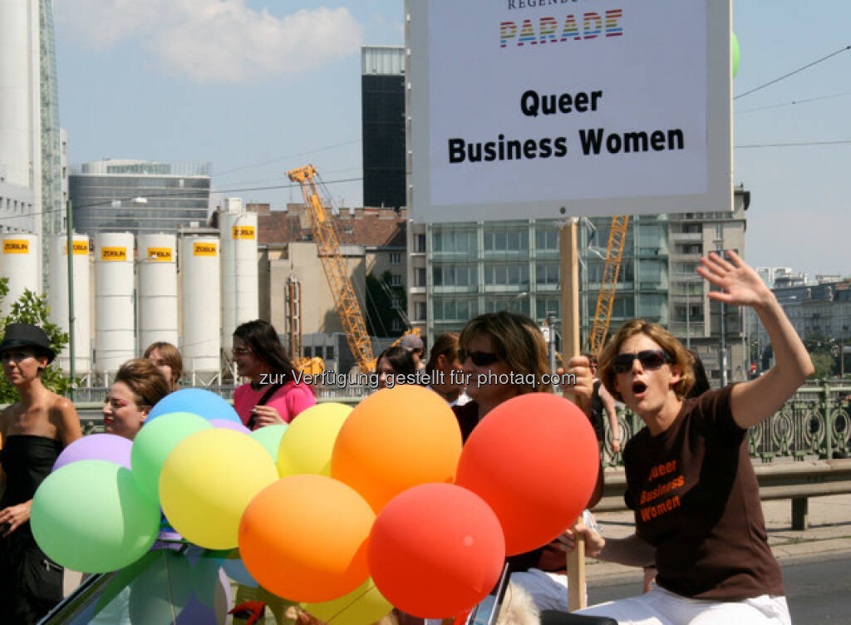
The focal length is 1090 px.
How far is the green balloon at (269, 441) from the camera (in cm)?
374.4
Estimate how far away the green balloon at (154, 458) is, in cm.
343.4
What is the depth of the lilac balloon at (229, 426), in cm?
394.7
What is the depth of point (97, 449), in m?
3.922
